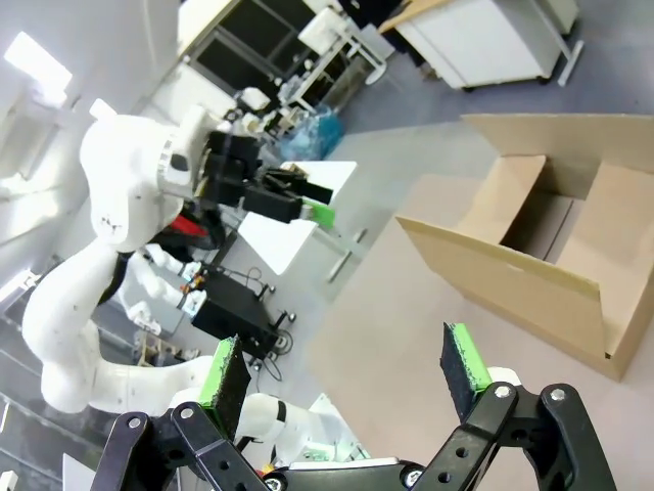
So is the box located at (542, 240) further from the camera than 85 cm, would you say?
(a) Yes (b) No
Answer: (b) No
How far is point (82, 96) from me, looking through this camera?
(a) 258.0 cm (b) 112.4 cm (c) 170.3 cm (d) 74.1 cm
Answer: (a) 258.0 cm
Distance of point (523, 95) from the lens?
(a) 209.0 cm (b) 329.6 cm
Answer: (a) 209.0 cm
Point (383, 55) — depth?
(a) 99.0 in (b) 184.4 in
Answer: (b) 184.4 in
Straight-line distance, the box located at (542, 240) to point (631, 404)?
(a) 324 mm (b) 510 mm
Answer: (a) 324 mm
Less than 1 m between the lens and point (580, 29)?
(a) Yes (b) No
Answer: (b) No
